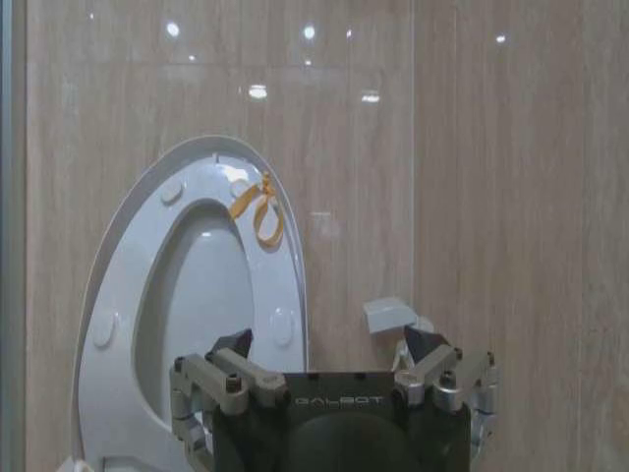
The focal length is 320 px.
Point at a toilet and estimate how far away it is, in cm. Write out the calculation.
Pixel: (184, 275)
Edges: (84, 304), (306, 304)
Size in pixels = 306 - 84 = 222 px
Actual size ≈ 38.4 cm
Depth = focal length × actual size / size in pixels = 320 × 38.4 / 222 = 55.4 cm
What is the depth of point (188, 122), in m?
0.864
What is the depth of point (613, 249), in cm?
28.3
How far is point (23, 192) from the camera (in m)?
0.832
